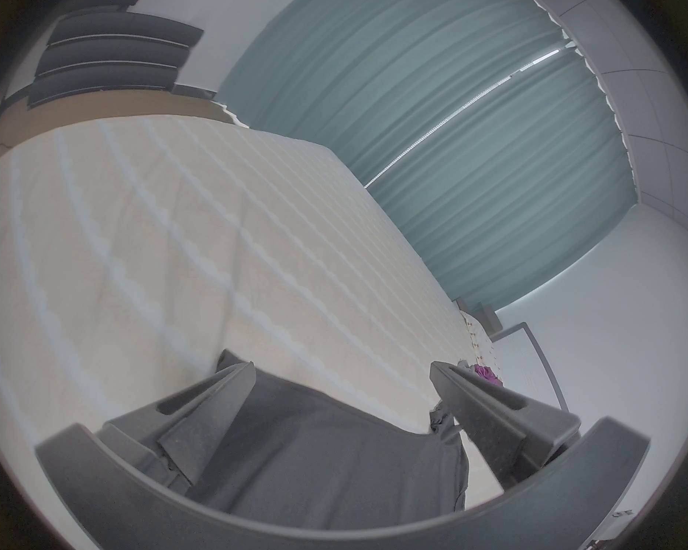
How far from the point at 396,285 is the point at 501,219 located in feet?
4.202

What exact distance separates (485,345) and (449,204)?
1039mm

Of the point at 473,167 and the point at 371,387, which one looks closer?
the point at 371,387

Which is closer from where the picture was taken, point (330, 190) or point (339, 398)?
point (339, 398)

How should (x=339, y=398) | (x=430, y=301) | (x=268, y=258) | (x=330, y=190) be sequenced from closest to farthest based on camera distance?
(x=339, y=398), (x=268, y=258), (x=330, y=190), (x=430, y=301)

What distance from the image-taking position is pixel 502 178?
40.59 inches

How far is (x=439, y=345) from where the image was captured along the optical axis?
1.983 feet

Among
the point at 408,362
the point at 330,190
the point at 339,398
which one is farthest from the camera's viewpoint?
the point at 330,190

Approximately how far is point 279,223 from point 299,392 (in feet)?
0.843

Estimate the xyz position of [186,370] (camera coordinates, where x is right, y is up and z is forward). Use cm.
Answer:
(-12.6, -7.7, 11.7)

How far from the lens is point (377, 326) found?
1.205ft

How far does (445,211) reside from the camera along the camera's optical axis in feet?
4.136

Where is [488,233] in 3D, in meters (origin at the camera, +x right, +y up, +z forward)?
(1.114, 0.322, 1.251)

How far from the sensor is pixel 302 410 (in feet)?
0.550

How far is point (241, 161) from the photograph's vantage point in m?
0.320

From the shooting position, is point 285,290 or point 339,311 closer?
point 285,290

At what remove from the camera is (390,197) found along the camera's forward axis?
1314mm

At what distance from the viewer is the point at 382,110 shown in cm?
105.3

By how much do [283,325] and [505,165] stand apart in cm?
165.7

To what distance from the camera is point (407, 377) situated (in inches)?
13.91

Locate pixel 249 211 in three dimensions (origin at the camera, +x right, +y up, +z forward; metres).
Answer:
(-0.146, 0.098, 0.271)

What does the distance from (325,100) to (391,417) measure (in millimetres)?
1747

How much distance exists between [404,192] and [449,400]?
1421mm
